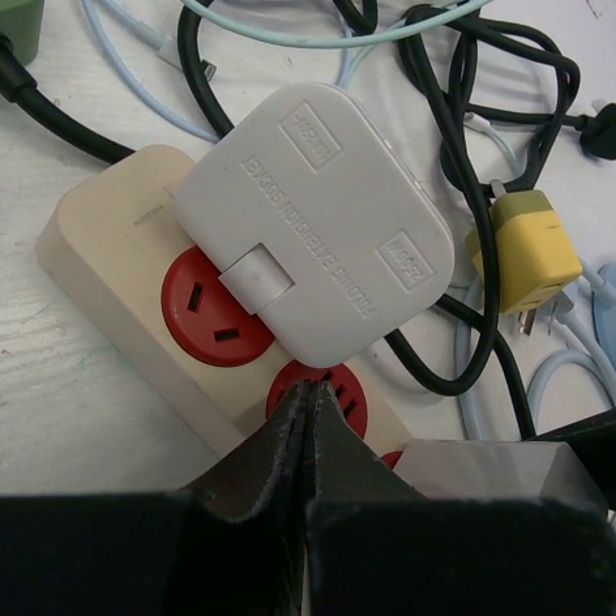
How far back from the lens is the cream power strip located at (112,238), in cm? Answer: 13.3 cm.
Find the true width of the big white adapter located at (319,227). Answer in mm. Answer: 56 mm.
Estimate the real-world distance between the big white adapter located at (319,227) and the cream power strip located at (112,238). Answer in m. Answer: 0.054 m.
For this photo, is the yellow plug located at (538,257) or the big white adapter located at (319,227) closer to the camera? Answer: The big white adapter.
